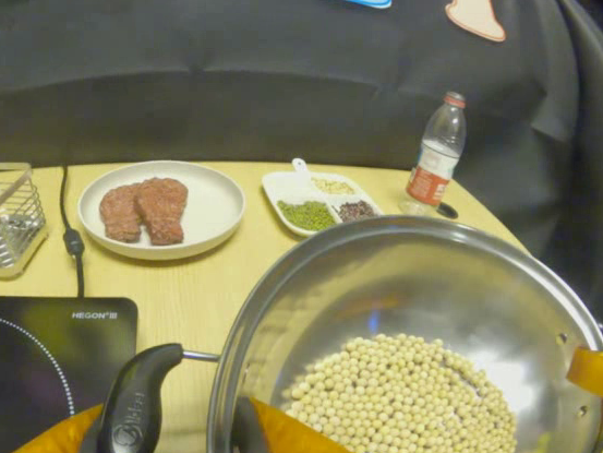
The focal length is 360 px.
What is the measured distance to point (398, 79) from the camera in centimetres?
52.7

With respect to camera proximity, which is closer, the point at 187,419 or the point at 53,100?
the point at 187,419

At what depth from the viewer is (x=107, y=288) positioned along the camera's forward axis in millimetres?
252

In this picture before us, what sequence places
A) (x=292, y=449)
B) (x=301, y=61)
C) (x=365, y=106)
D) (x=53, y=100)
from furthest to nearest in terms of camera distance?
(x=365, y=106) > (x=301, y=61) > (x=53, y=100) > (x=292, y=449)

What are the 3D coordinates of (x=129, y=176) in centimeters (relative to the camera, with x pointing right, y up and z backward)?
(-20.2, 7.2, -37.9)

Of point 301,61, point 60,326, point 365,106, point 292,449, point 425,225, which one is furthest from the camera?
point 365,106

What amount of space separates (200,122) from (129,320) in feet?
1.173

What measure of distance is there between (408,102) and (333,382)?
1.748 ft

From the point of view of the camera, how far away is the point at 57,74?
13.35 inches

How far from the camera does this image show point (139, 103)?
1.331ft

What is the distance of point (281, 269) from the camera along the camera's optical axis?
6.59 inches

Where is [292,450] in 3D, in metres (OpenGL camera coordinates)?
(0.004, -0.076, -0.088)

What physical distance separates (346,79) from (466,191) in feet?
1.227

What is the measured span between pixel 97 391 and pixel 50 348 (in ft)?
0.153

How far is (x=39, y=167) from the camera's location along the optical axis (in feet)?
1.337

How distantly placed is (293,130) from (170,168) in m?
0.215

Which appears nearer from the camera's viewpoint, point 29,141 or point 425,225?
point 425,225

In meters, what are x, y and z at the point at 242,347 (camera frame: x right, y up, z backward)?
(-0.021, -0.054, -0.129)

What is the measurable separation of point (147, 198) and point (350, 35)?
403 mm

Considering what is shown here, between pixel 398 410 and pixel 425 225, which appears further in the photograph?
pixel 425 225

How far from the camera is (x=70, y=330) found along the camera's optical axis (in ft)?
0.567

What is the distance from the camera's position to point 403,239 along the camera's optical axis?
0.220m

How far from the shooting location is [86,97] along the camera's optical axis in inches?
14.71
